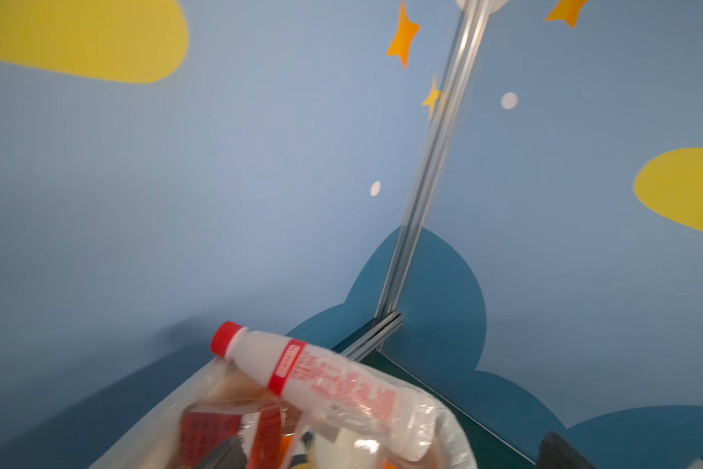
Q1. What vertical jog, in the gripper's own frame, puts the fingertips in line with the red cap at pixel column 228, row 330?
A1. 7.3 centimeters down

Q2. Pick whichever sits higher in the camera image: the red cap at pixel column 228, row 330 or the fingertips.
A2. the red cap at pixel column 228, row 330

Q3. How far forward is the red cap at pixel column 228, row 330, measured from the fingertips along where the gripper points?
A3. about 15.5 centimeters

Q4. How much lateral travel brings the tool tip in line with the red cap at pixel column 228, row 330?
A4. 14.3 centimeters to the left

